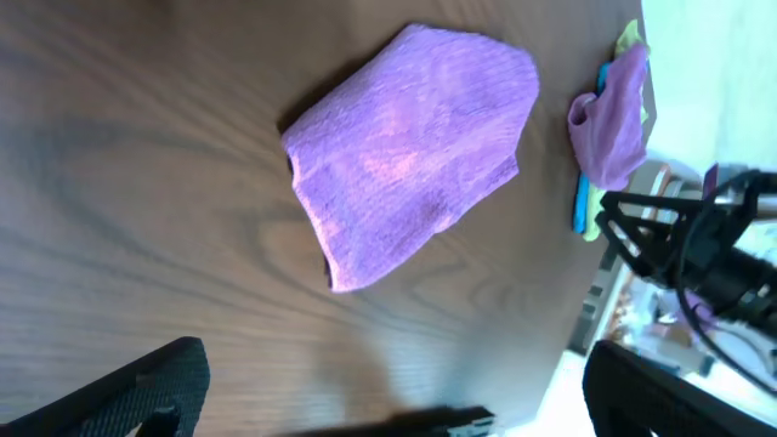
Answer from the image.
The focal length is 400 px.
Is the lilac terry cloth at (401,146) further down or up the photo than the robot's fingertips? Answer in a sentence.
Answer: The lilac terry cloth at (401,146) is further up in the photo.
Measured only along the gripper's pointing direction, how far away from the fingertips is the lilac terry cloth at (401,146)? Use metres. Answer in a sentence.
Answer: The gripper's remaining advance to be level with the lilac terry cloth at (401,146) is 0.231 metres.
